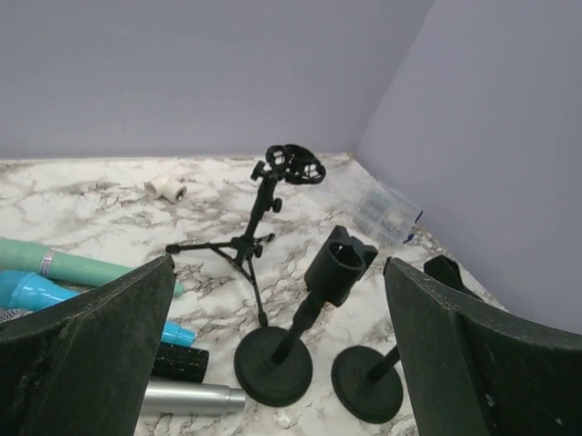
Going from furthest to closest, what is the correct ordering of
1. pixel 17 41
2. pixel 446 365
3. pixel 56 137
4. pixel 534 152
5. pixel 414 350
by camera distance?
pixel 534 152, pixel 56 137, pixel 17 41, pixel 414 350, pixel 446 365

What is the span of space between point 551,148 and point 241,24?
655 millimetres

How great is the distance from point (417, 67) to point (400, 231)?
0.44 metres

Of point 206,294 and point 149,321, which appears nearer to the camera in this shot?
point 149,321

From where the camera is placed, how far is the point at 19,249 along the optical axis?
0.44m

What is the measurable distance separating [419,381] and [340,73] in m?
0.85

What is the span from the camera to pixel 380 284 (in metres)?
0.69

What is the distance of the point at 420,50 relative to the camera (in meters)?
0.91

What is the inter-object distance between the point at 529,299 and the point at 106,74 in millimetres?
949

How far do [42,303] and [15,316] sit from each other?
0.04 metres

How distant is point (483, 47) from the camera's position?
31.08 inches

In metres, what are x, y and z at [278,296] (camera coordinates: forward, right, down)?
(0.578, -0.021, 0.128)

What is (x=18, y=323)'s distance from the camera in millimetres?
83

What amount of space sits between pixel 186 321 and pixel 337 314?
0.806 ft

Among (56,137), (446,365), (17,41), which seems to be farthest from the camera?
(56,137)

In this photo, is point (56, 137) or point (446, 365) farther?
point (56, 137)

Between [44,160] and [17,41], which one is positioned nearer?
[17,41]

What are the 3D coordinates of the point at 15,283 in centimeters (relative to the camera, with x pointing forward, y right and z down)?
(39.9, -31.0, 7.3)

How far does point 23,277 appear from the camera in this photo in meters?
0.41

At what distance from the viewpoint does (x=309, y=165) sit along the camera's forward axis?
535 mm

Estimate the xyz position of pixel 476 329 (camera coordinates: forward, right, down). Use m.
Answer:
(0.077, 0.040, 0.024)

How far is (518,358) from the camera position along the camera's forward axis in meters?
0.06

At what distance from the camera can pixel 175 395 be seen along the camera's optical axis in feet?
1.27
